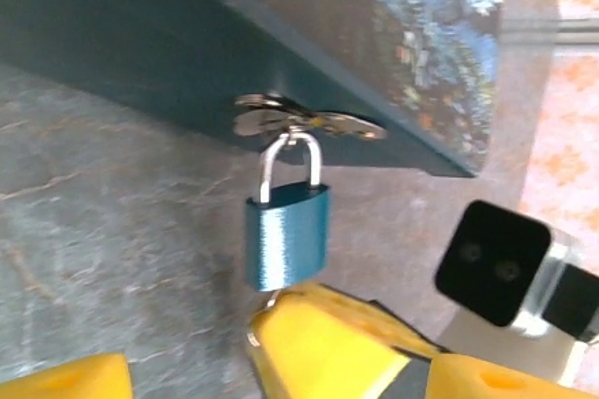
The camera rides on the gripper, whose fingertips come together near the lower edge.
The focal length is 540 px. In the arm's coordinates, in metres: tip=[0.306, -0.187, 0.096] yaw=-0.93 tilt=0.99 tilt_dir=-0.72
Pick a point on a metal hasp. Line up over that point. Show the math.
Metal hasp: at (304, 120)
Where the gripper would land: (9, 268)
Offset right in the picture: about 0.043 m
Offset up in the picture: about 0.038 m
Picture right, in the arm's axes = (cos(yaw), sin(yaw)) = (cos(-0.93), sin(-0.93)) = (0.598, -0.802)
Picture up, in the arm's axes = (-sin(yaw), cos(yaw)) = (0.802, 0.598)
Move = offset right * picture right + offset up * picture up = 0.043 * (0.598, -0.802) + 0.038 * (0.802, 0.598) = (0.056, -0.012) m
Goal = tip + move = (0.306, -0.187) + (0.056, -0.012) = (0.362, -0.199) m
Distance to move = sqrt(0.056^2 + (-0.012)^2) = 0.057 m
Lined up before moving (within 0.02 m)? 0.057 >= 0.02, so no
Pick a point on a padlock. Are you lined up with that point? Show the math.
Padlock: at (287, 235)
Where the gripper would land: (9, 268)
Offset right in the picture: about 0.040 m
Offset up in the picture: about 0.009 m
Picture right, in the arm's axes = (cos(yaw), sin(yaw)) = (cos(-0.93), sin(-0.93)) = (0.598, -0.802)
Picture up, in the arm's axes = (-sin(yaw), cos(yaw)) = (0.802, 0.598)
Move = offset right * picture right + offset up * picture up = 0.040 * (0.598, -0.802) + 0.009 * (0.802, 0.598) = (0.031, -0.027) m
Goal = tip + move = (0.306, -0.187) + (0.031, -0.027) = (0.337, -0.214) m
Distance to move = sqrt(0.031^2 + (-0.027)^2) = 0.041 m
Lined up (within 0.02 m)? 0.041 >= 0.02, so no
